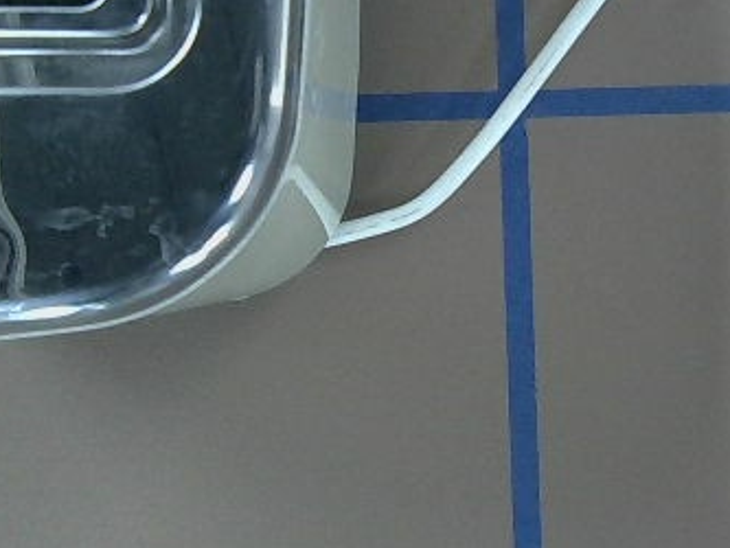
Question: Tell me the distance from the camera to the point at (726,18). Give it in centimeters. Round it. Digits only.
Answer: 35

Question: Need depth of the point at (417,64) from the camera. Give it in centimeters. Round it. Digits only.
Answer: 35

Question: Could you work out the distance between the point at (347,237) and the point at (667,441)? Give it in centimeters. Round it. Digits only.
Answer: 13

